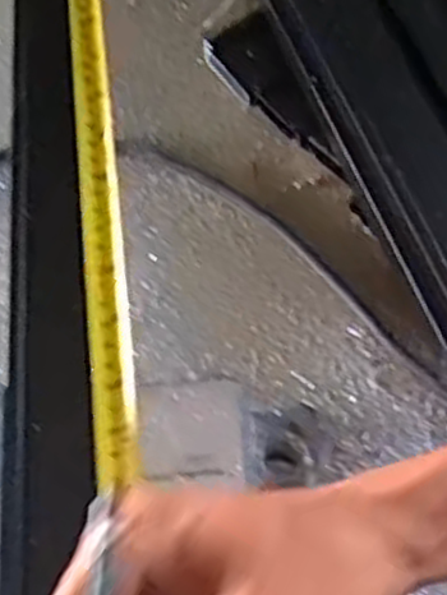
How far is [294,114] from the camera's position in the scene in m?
0.563

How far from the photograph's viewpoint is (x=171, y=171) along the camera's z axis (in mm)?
564

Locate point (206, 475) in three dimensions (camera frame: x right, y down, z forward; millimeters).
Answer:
(-7, 76, 414)

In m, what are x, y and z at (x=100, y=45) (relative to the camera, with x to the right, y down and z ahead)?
(-0.065, -0.134, 0.497)

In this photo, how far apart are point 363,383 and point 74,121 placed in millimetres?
202

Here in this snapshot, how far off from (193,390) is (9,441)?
8.3 cm

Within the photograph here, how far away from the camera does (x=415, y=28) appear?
0.537m

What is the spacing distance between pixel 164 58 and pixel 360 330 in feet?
0.728

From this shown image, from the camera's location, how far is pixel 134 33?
1.991ft

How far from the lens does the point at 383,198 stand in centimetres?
50.5

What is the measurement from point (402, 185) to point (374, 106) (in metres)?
0.051

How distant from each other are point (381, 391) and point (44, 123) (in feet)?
0.728

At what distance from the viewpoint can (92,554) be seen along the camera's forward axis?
29.0 centimetres

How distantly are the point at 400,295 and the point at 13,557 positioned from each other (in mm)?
245

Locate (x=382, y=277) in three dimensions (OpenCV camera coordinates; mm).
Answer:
(87, -11, 527)

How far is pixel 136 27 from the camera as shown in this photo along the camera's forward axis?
0.610 m

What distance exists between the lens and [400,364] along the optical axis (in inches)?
19.98

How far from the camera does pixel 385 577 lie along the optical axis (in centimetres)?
30.5
